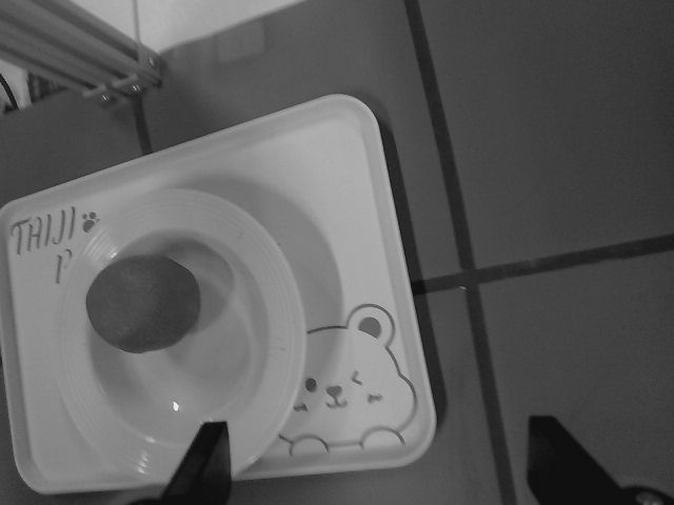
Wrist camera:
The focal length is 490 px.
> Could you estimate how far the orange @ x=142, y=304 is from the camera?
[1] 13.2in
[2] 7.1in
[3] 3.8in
[1] 13.2in
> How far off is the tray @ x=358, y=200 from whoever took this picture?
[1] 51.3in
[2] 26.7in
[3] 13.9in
[3] 13.9in
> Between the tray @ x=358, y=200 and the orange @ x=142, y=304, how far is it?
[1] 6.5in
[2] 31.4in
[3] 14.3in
[1] 6.5in
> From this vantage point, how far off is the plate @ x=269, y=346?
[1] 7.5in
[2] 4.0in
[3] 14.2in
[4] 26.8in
[3] 14.2in
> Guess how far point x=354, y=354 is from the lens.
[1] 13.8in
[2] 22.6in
[1] 13.8in
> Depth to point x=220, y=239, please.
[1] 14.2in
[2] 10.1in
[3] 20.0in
[1] 14.2in
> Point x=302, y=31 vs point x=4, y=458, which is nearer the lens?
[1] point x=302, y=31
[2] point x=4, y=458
[1] point x=302, y=31
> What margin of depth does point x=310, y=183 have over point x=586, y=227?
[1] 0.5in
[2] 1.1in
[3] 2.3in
[3] 2.3in
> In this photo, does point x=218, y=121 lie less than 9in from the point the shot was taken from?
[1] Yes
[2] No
[2] No
